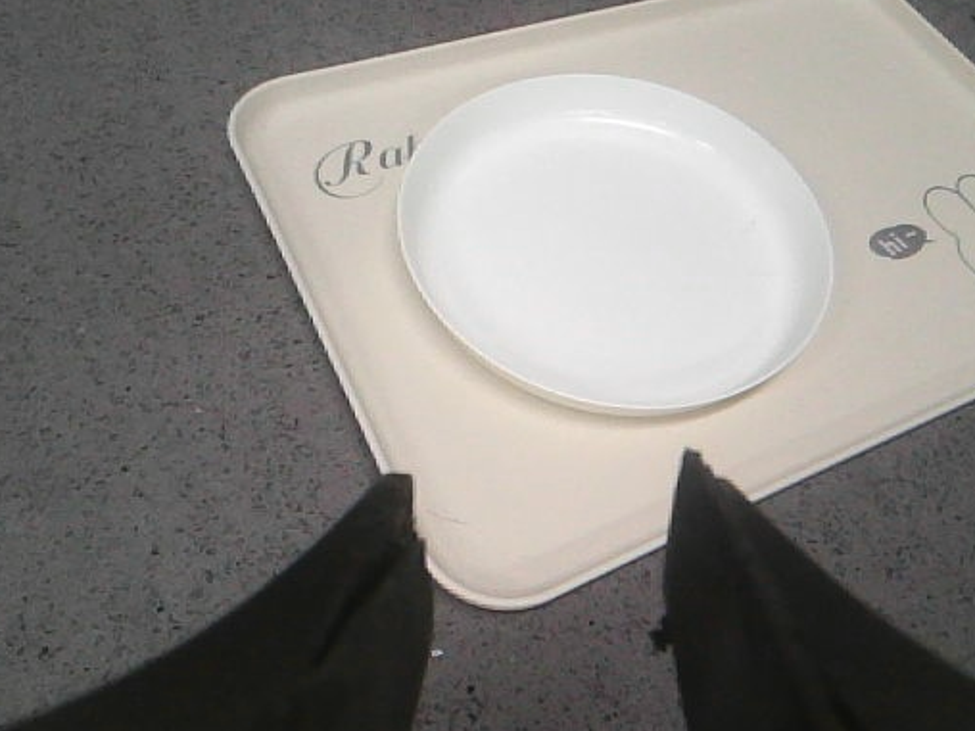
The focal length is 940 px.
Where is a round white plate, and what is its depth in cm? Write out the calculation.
Position in the image: (611, 238)
Edges: (405, 175), (822, 314)
Size in pixels = √((822 - 405)² + (314 - 175)²) = 440 px
Actual size ≈ 18.0 cm
Depth = focal length · actual size / size in pixels = 940 · 18.0 / 440 = 38.5 cm
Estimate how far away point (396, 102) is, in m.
0.441
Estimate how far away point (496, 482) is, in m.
0.334
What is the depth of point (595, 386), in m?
0.359
